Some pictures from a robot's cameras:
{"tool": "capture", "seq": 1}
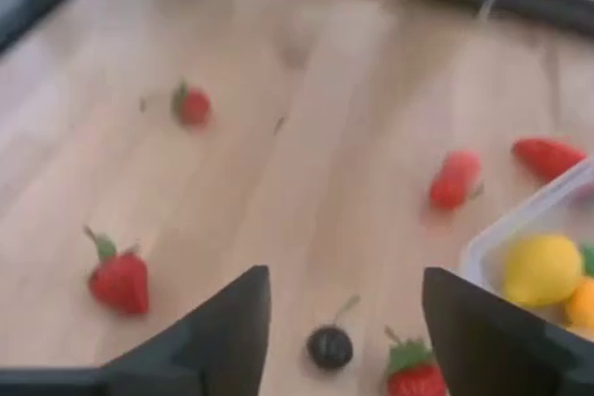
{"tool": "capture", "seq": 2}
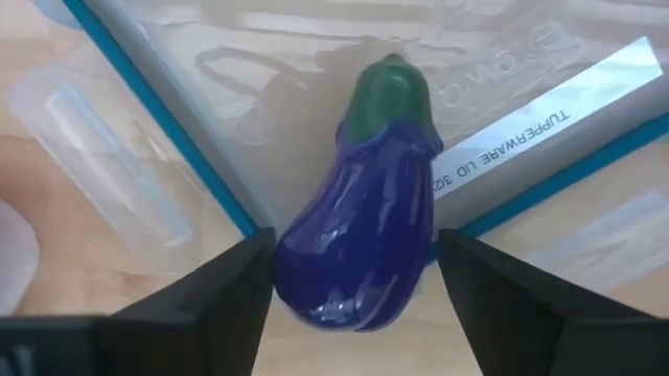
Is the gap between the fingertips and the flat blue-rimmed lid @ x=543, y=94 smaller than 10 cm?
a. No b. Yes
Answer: b
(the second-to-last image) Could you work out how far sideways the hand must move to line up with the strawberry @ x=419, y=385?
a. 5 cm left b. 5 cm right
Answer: b
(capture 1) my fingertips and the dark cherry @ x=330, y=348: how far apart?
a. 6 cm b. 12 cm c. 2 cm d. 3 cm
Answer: b
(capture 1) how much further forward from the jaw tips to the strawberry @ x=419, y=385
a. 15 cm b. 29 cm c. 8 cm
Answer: c
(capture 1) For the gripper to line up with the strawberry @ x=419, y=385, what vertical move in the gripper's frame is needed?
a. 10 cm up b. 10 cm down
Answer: b
